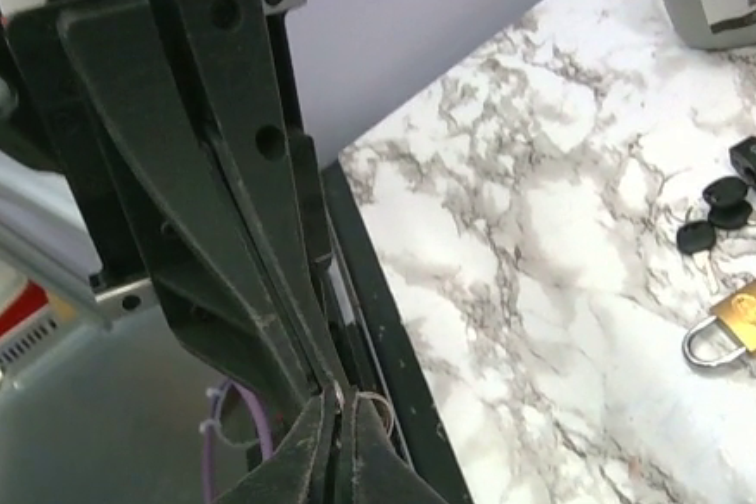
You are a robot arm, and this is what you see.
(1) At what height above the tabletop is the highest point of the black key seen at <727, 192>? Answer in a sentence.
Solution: Measured up from the tabletop, the highest point of the black key seen at <727, 192> is at 0.015 metres.
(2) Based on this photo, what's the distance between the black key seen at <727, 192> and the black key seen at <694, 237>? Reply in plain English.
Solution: Straight-line distance, the black key seen at <727, 192> to the black key seen at <694, 237>: 0.032 metres.
